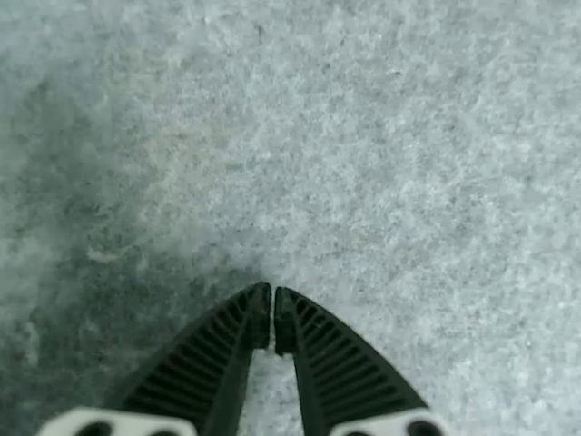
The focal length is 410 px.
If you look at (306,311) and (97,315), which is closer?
(306,311)

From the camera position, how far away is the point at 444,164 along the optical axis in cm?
13.9

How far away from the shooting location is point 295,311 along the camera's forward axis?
109 millimetres

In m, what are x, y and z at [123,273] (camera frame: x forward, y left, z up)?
(0.132, 0.057, -0.018)

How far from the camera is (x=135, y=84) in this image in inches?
5.71

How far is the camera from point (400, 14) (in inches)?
5.91

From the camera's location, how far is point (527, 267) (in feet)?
0.424

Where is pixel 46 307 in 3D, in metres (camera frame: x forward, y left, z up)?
(0.130, 0.081, -0.028)

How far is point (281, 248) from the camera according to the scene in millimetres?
134

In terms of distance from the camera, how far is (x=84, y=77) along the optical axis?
145 millimetres

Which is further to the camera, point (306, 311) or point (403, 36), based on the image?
point (403, 36)

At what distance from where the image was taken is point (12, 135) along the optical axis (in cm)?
14.1

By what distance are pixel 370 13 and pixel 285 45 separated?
34 millimetres

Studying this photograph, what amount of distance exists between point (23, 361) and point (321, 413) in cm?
10.2

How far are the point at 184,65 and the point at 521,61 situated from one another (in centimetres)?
12.0

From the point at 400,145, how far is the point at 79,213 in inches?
4.34

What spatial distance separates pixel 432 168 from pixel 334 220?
0.038m

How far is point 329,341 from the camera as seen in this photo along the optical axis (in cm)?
10.0

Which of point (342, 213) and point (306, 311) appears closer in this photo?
point (306, 311)

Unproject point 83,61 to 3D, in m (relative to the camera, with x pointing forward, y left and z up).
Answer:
(0.146, 0.078, 0.056)

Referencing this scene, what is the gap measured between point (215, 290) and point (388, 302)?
5.5 centimetres
